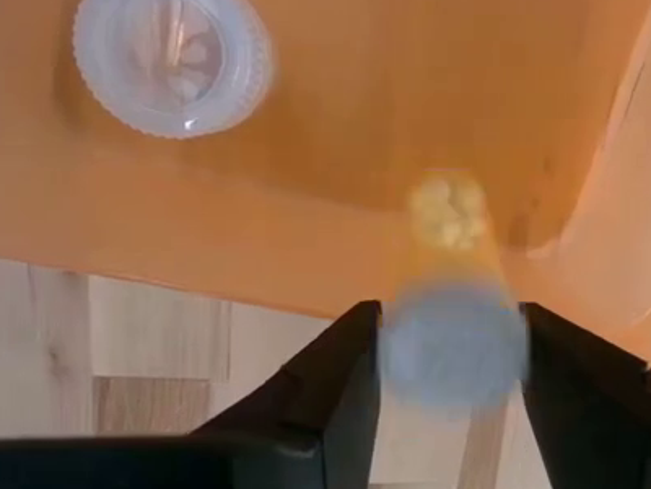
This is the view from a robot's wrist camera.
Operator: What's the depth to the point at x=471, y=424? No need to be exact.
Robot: 20 centimetres
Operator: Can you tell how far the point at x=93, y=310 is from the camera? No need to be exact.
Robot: 18 centimetres
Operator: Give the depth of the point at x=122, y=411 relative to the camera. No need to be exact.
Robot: 19 centimetres
